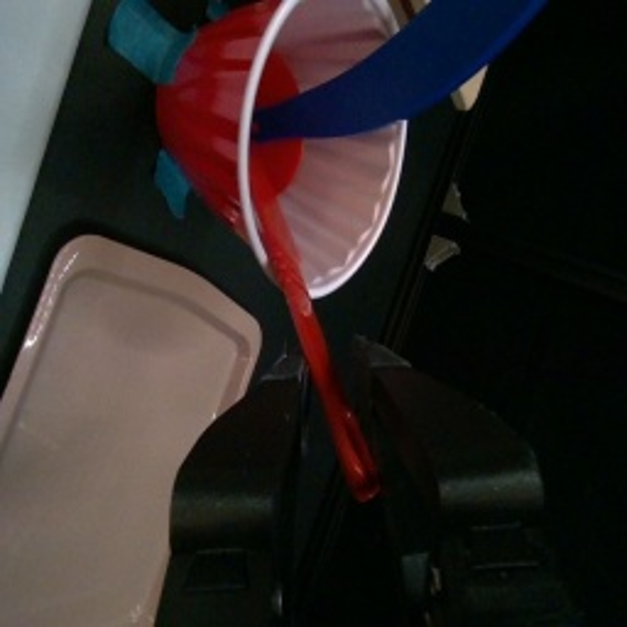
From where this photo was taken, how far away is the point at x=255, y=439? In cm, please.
8.5 centimetres
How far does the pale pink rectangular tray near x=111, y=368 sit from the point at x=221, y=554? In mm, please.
184 millimetres
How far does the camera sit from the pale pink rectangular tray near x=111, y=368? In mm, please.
224 millimetres
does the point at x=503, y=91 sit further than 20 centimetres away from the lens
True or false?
true
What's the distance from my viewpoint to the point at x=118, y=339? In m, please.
0.224 metres
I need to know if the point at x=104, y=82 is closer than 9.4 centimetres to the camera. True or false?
false
